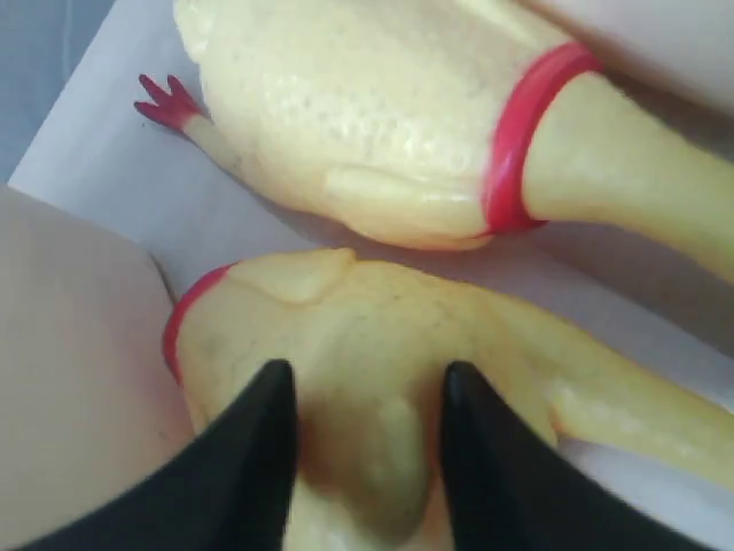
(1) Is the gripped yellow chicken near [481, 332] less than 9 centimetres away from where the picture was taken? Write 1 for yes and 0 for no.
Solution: 0
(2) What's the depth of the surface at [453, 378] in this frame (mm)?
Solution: About 107 millimetres from the camera.
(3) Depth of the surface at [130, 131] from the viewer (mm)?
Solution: Around 309 millimetres.
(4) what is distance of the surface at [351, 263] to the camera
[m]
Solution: 0.143 metres from the camera.
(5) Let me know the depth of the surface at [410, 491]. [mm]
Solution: Looks like 103 millimetres.
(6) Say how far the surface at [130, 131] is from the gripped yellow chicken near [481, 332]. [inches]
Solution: roughly 10.0 inches
